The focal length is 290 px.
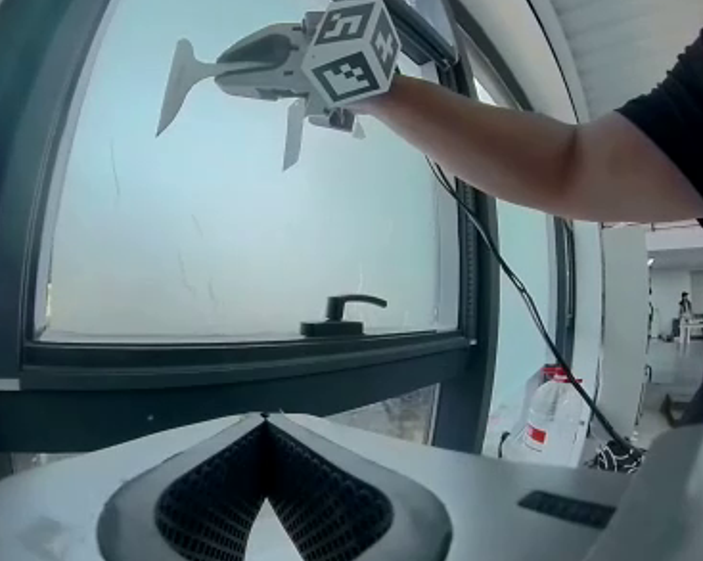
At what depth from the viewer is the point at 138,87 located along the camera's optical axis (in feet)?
0.866

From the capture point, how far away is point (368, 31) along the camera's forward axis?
211 mm

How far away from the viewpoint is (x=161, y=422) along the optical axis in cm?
22.9

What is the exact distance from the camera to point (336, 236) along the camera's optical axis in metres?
0.497

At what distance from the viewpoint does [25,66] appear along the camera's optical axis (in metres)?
0.110

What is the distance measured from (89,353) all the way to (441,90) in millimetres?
463

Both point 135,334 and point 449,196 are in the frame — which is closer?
point 135,334

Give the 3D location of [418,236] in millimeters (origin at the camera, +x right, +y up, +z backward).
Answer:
(155, 100, -684)

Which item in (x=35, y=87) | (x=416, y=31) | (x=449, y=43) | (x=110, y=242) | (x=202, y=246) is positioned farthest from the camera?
(x=449, y=43)

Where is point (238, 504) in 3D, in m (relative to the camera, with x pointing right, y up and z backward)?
(-0.034, -0.080, -0.081)

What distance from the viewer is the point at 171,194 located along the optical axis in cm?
30.3

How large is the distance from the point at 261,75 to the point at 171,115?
12.3 cm

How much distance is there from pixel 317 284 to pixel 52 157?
39.2 centimetres

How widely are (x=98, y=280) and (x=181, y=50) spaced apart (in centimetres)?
31.9

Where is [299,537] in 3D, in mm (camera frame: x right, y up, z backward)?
(-12, -93, -85)

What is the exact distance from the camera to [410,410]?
0.697m

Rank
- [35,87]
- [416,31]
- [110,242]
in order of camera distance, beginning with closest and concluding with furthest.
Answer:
[35,87] → [110,242] → [416,31]

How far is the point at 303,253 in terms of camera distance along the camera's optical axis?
1.466 feet

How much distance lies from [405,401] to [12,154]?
78.7 centimetres

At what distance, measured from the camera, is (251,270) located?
38.3cm

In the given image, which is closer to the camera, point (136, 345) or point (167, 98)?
point (136, 345)

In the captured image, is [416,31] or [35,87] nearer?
[35,87]

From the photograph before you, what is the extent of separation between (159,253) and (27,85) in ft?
0.763
